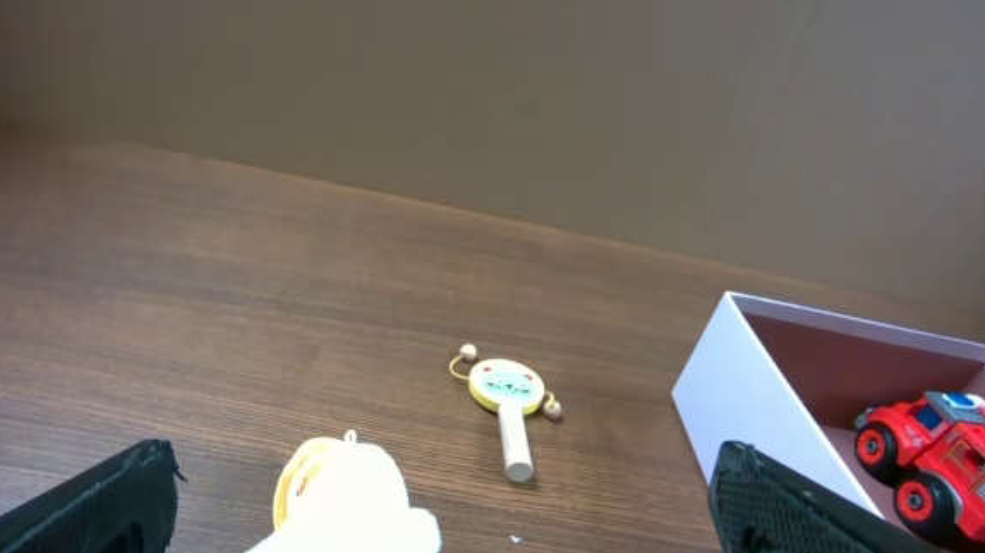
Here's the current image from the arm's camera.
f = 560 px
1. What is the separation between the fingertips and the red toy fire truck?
38.6 cm
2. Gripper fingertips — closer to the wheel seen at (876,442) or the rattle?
the rattle
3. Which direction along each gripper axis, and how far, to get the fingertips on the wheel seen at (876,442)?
28.6 cm right, 19.3 cm down and 21.1 cm forward
